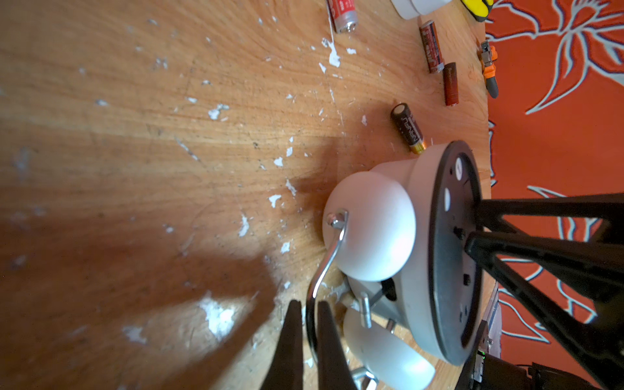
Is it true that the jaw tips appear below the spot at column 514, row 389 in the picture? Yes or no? no
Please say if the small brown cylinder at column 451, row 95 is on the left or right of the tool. right
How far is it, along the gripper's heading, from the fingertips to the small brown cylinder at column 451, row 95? roughly 23.8 cm
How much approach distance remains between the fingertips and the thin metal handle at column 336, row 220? roughly 2.1 cm
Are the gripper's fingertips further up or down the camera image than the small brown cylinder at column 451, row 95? down
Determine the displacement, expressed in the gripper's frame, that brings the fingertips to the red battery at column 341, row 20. right: 1.5 cm, up: 11.2 cm, forward: 9.5 cm
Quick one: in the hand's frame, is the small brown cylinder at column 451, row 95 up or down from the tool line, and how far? up: 6.1 cm
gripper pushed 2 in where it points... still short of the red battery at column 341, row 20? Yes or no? yes
